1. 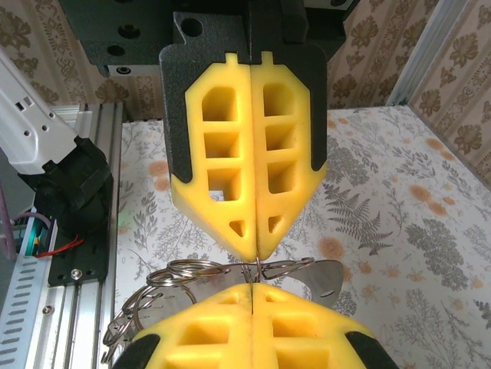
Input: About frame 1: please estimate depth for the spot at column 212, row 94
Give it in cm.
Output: 9.0 cm.
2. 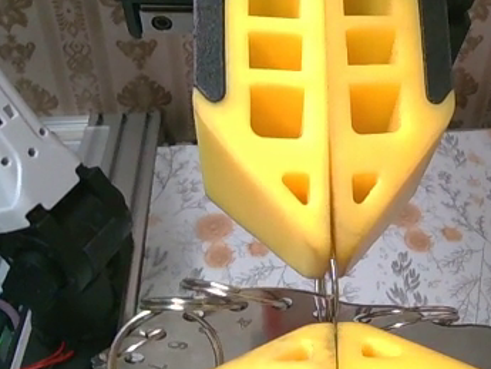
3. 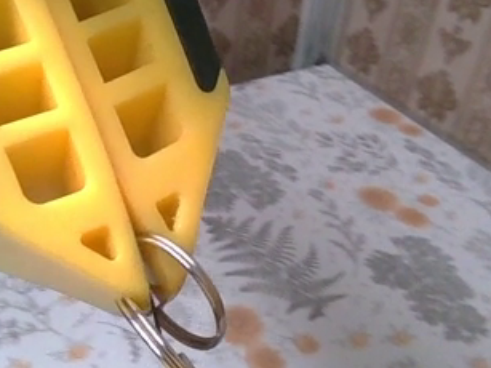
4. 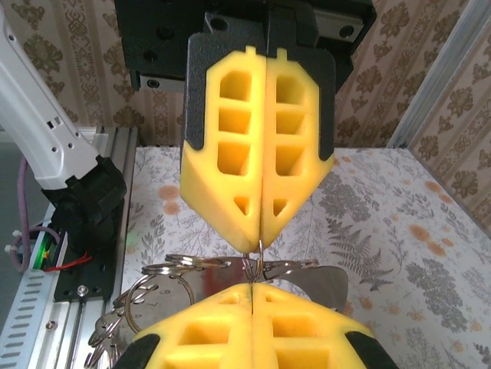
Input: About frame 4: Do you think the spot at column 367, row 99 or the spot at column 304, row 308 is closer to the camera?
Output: The spot at column 304, row 308.
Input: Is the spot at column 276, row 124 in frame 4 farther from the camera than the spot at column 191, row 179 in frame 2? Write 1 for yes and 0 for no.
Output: 0
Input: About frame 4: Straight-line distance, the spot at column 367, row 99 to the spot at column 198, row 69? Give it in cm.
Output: 77.8 cm.
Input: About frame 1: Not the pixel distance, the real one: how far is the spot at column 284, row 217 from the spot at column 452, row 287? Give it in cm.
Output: 48.1 cm.
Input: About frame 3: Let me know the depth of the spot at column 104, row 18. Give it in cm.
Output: 9.9 cm.
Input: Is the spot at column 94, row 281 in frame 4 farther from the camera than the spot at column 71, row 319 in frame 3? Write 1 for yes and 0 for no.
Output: 0
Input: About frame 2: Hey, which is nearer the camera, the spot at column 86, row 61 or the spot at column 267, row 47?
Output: The spot at column 267, row 47.
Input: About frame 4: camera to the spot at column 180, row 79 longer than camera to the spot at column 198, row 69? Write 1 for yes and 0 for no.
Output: 1
